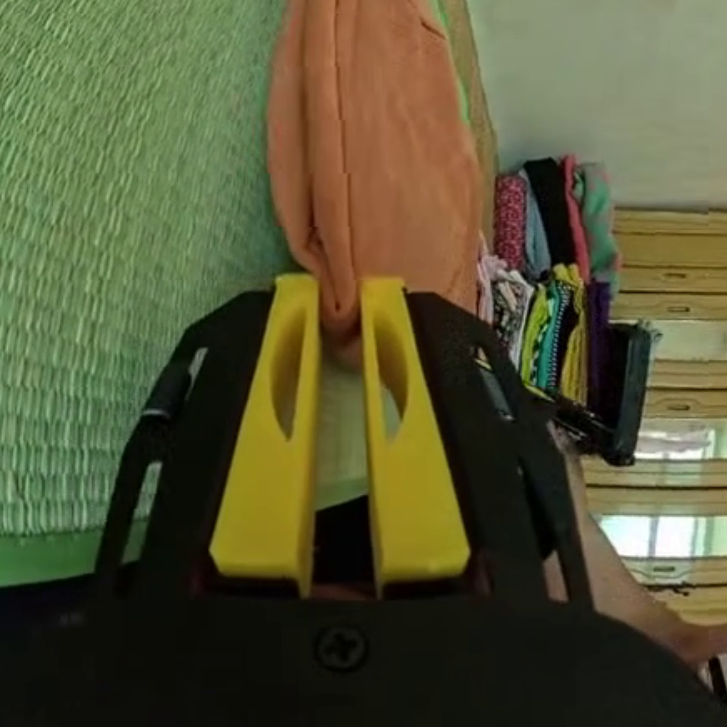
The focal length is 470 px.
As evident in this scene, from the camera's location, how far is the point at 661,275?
1843mm

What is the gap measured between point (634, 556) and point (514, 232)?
150.5cm

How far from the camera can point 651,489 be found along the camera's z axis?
71.68 inches

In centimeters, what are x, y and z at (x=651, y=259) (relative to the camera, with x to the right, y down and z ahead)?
(131.6, -43.4, 186.8)

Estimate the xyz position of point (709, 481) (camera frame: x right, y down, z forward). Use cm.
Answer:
(151.5, 56.3, 172.6)

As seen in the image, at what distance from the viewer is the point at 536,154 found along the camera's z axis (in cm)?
167.5

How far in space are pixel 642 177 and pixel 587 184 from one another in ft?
1.255

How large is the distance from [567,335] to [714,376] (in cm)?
120.0

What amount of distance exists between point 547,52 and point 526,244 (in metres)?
0.665

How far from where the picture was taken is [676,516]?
1.774 m

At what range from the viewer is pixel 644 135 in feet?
4.734

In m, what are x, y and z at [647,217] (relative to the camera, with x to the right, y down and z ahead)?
(1.345, -0.640, 1.893)

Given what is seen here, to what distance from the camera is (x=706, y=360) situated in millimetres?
1776

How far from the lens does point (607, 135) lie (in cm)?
149.0

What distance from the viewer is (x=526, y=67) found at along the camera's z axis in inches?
48.87

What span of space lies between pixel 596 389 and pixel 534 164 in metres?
0.979

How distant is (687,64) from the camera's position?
104.8cm

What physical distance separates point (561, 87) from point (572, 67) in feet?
0.325
